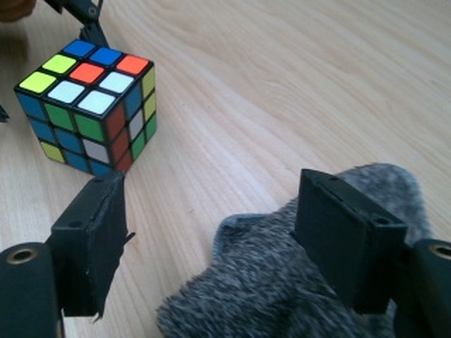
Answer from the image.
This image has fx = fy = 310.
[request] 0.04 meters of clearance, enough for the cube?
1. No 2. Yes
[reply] 1.
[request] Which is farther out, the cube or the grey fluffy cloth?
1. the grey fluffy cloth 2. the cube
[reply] 2.
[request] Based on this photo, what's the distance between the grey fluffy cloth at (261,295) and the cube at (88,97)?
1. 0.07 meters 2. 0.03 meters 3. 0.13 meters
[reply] 3.
